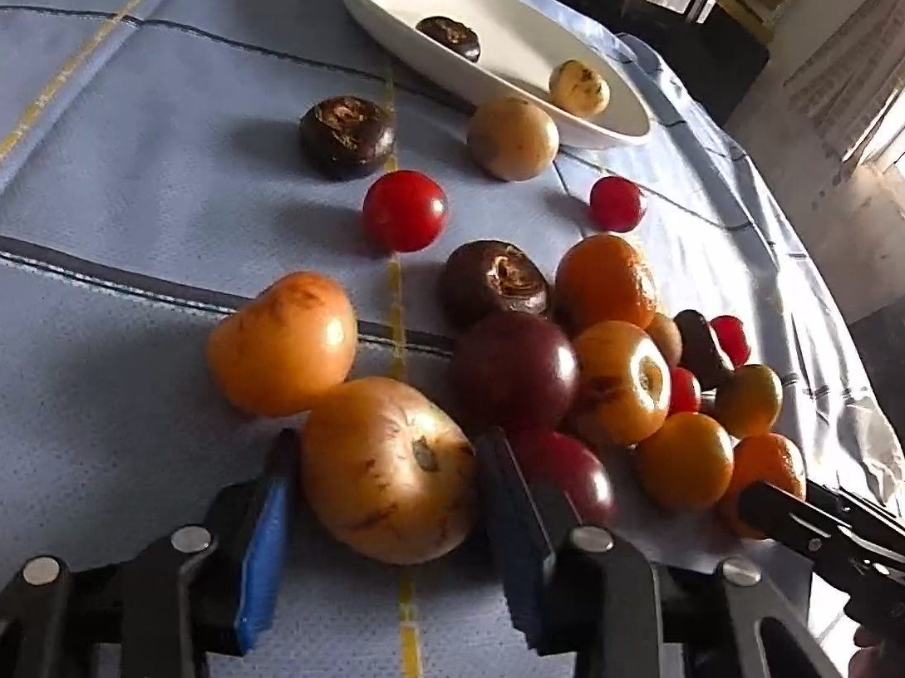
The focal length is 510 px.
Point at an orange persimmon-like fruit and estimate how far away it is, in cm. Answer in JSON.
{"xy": [282, 352], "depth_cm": 11.4}
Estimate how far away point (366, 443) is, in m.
0.10
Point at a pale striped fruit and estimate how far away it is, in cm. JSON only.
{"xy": [389, 473], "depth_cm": 9.9}
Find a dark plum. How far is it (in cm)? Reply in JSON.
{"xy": [513, 370], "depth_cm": 13.8}
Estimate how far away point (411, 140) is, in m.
0.24
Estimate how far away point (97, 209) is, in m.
0.15
